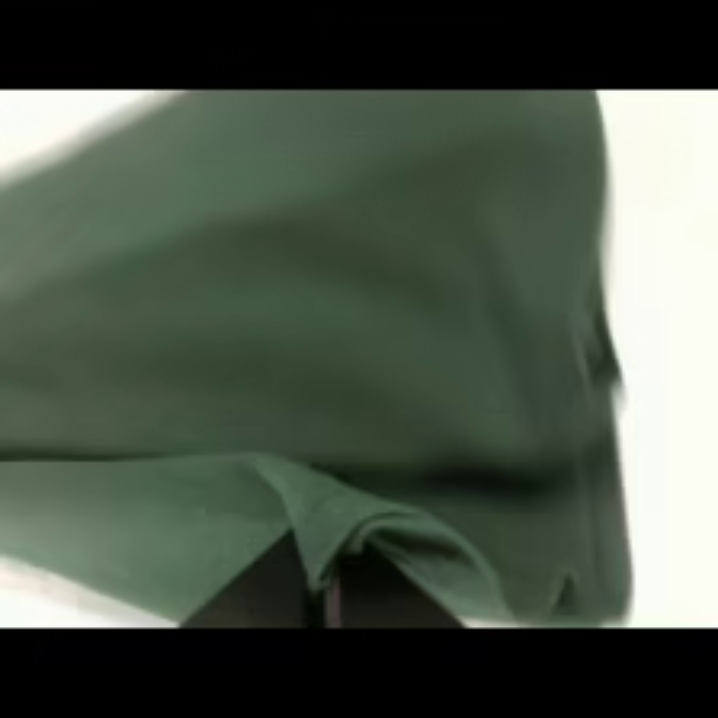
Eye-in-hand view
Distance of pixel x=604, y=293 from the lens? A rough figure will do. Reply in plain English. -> Seen from the camera, pixel x=604, y=293 lies at a depth of 22cm.
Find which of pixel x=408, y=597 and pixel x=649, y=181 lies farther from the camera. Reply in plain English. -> Out of pixel x=408, y=597 and pixel x=649, y=181, the one further from the camera is pixel x=649, y=181.
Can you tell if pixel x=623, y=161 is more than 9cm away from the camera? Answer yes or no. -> yes
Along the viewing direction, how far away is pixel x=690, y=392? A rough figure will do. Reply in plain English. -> The estimated depth of pixel x=690, y=392 from the camera is 21cm.
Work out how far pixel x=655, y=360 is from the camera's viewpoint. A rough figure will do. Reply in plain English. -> Pixel x=655, y=360 is at a depth of 21cm.
